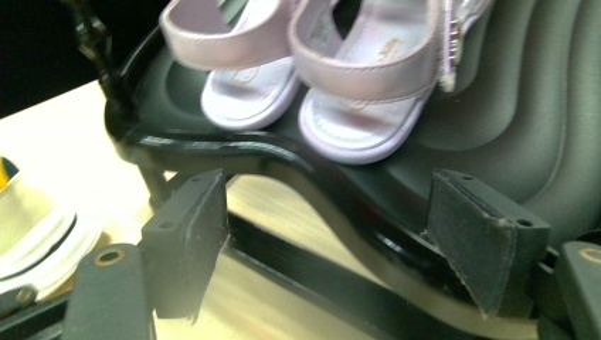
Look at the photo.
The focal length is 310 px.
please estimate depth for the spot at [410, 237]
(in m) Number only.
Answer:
0.114
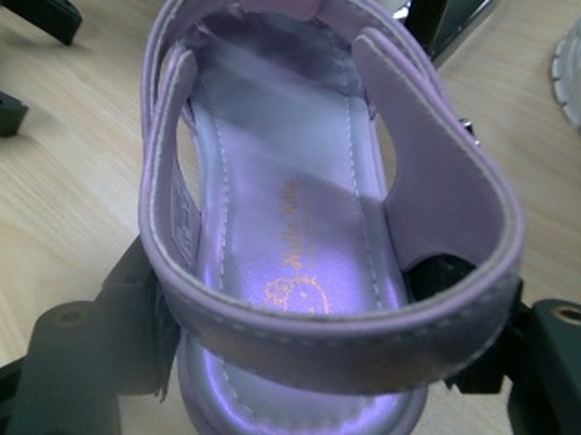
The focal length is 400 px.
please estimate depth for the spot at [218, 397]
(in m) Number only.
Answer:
0.076
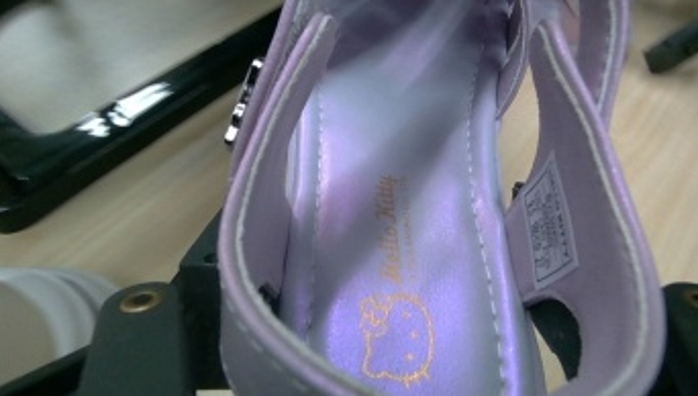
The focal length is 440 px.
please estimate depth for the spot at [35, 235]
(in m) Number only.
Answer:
0.187
